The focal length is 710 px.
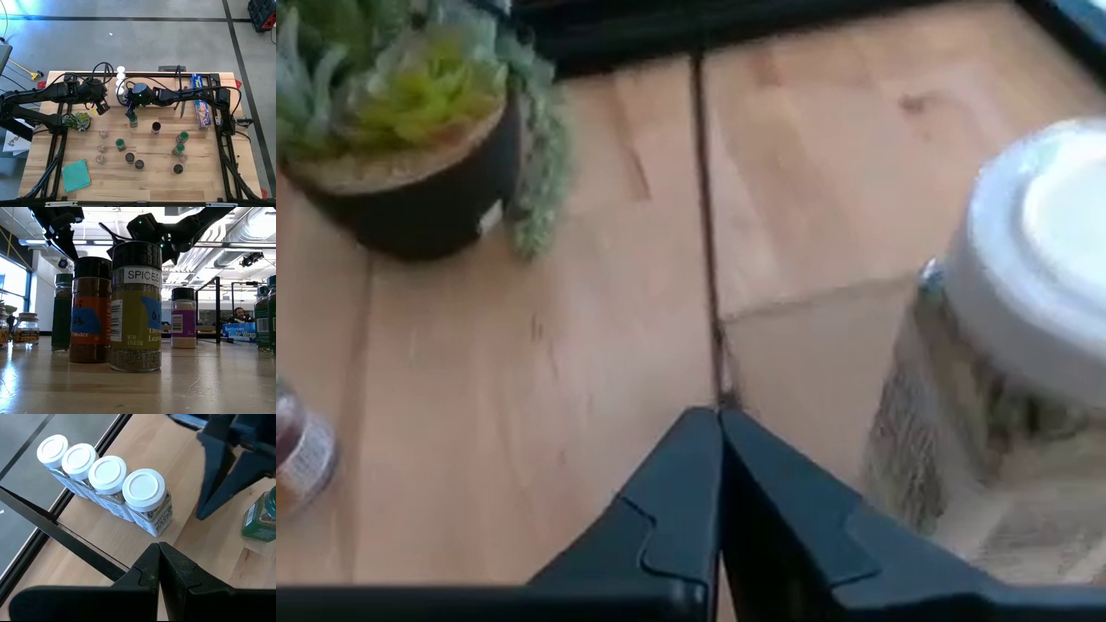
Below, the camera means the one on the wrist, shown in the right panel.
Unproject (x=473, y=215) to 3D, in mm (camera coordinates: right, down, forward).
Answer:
(-93, -41, 299)

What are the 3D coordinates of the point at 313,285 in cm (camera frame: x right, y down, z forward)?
(-17.1, -1.1, 31.2)

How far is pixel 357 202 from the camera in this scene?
26.8 centimetres

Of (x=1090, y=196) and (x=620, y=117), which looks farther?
(x=620, y=117)

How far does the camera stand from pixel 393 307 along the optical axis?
300 mm

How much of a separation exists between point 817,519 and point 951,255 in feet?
0.184

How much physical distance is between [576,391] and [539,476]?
3.7 cm

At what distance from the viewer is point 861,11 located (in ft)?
1.367

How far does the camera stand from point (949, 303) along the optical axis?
114 millimetres

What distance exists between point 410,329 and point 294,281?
0.071 metres

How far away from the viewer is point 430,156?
0.869 feet

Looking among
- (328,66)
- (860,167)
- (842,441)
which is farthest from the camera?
(860,167)

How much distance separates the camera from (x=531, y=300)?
298 mm

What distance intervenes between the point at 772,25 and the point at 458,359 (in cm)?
26.4

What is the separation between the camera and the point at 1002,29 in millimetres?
402

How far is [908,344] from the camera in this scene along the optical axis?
13.8 centimetres

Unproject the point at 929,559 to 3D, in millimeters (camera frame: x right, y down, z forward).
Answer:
(21, 22, 62)

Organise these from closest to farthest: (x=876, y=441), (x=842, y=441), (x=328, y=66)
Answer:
(x=876, y=441) < (x=842, y=441) < (x=328, y=66)

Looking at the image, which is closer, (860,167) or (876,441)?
(876,441)

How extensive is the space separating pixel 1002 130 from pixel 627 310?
7.98 inches

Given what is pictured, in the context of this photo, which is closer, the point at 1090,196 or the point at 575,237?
the point at 1090,196

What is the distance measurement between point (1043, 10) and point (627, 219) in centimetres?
26.2

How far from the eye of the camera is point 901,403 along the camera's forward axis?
149mm
